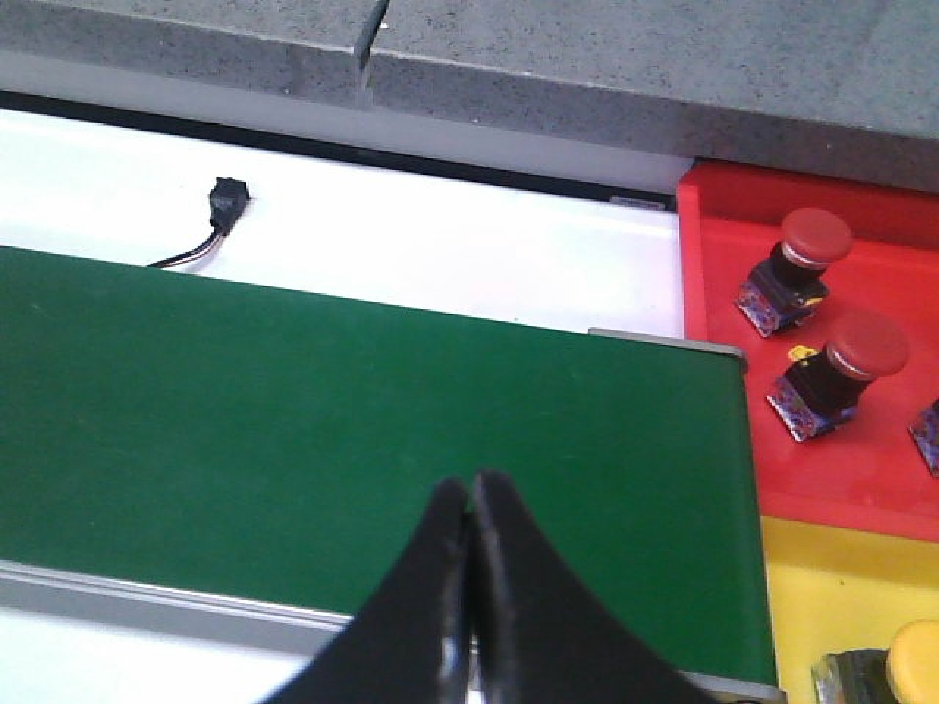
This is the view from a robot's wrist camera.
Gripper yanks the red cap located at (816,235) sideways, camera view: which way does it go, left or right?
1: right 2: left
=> 2: left
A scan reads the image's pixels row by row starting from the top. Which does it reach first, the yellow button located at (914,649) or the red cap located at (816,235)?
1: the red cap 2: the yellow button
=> 1: the red cap
